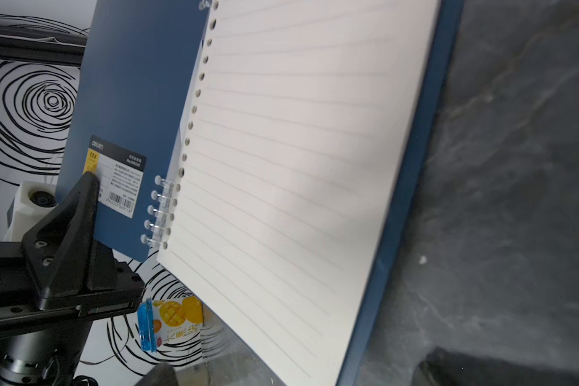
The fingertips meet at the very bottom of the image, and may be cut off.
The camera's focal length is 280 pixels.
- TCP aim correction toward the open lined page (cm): left: 0, then up: 5
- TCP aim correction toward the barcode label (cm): left: 12, then up: 2
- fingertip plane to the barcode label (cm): 12
